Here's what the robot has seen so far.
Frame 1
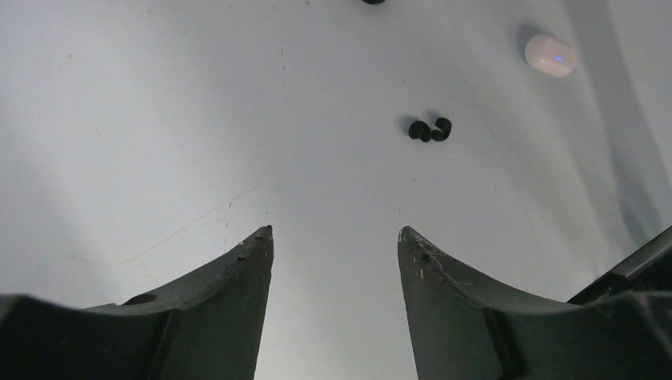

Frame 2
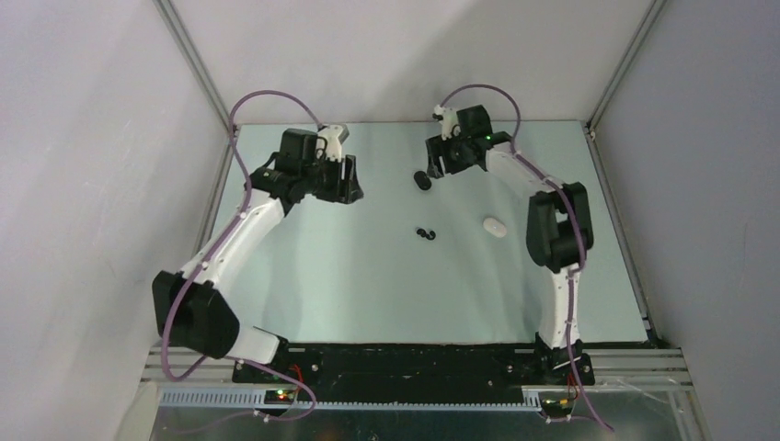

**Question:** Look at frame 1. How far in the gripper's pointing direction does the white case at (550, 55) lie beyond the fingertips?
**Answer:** 11.5 inches.

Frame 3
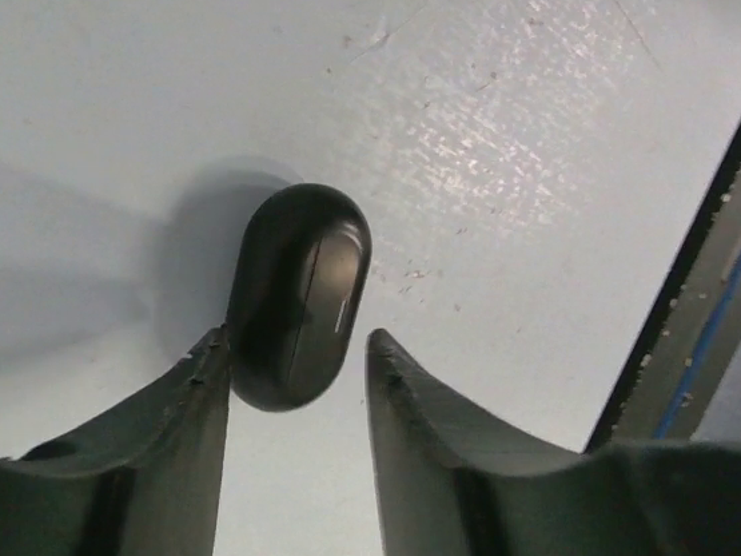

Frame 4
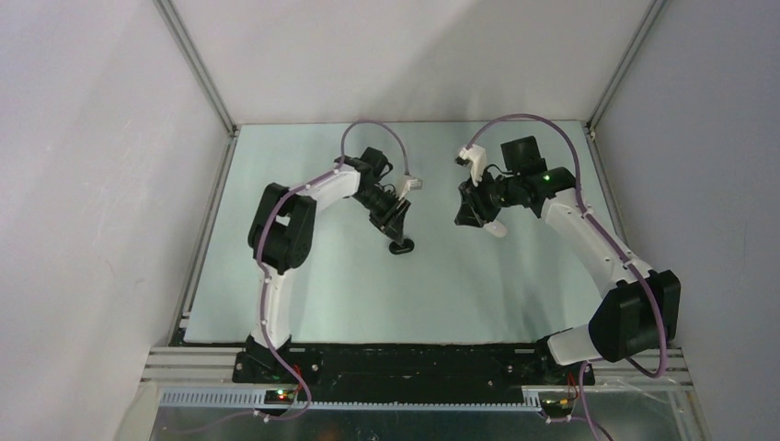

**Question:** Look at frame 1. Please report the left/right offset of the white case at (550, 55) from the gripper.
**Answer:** 9.8 inches right.

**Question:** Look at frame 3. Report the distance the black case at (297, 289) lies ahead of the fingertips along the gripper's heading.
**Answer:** 0.4 inches.

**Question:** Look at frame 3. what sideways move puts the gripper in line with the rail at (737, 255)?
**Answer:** 10.8 inches right.

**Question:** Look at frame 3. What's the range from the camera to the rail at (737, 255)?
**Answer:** 14.1 inches.

